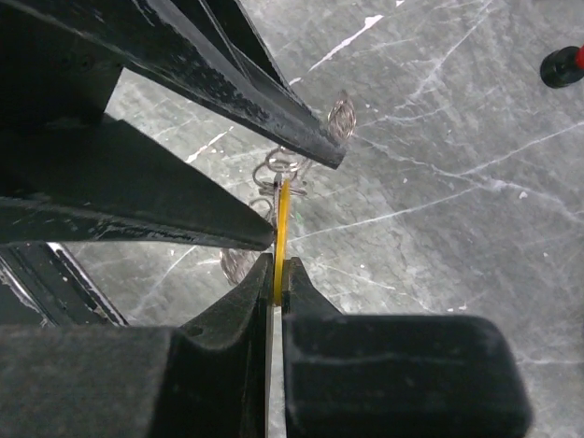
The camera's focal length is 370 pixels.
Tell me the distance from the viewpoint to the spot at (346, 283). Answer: Approximately 0.419 m
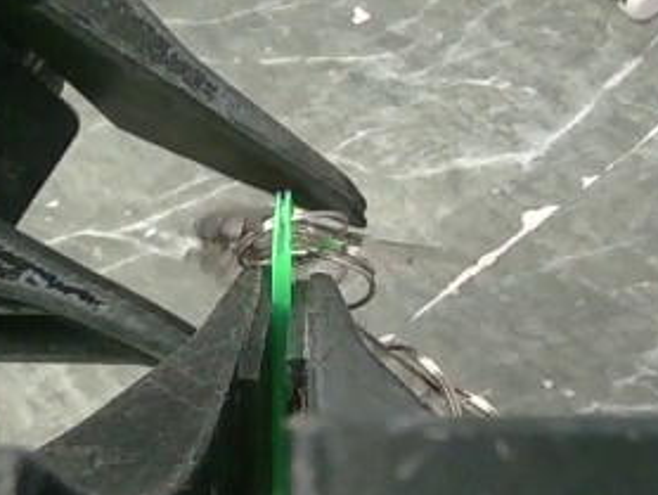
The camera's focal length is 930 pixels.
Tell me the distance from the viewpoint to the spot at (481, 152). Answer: Approximately 0.526 m
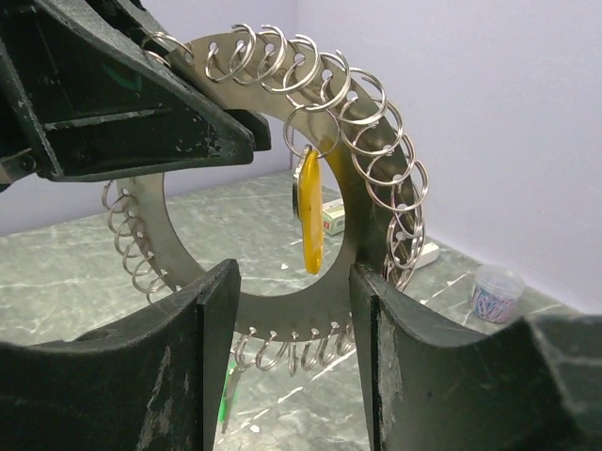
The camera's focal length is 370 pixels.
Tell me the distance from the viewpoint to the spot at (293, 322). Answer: Approximately 0.166 m
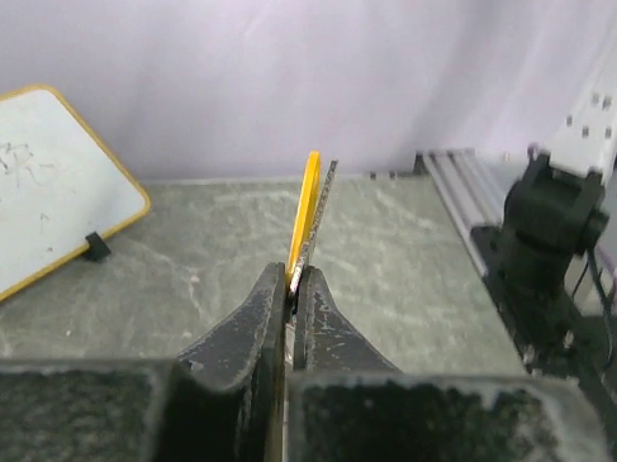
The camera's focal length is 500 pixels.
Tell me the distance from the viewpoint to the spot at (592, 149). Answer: Approximately 0.429 m
